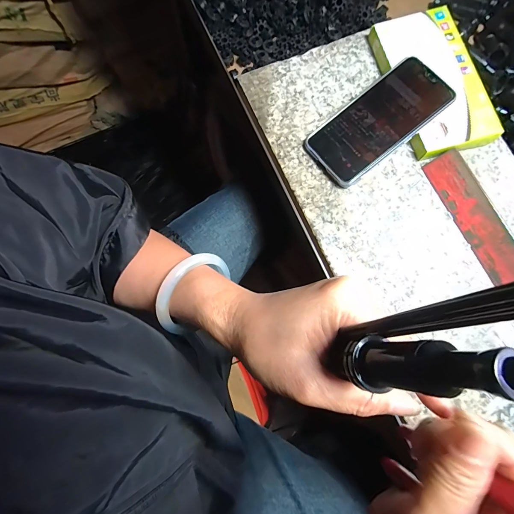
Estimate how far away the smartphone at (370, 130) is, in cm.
33.7
